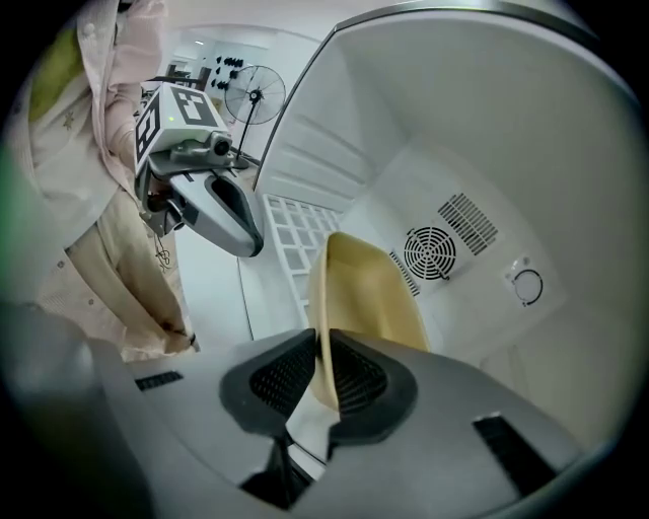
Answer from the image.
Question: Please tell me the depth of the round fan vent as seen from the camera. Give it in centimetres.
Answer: I'd estimate 20.4 centimetres.

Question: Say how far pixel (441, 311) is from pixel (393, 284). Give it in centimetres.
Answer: Somewhere around 11.3 centimetres.

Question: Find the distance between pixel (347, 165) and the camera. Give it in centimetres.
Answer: The camera is 23.2 centimetres from pixel (347, 165).

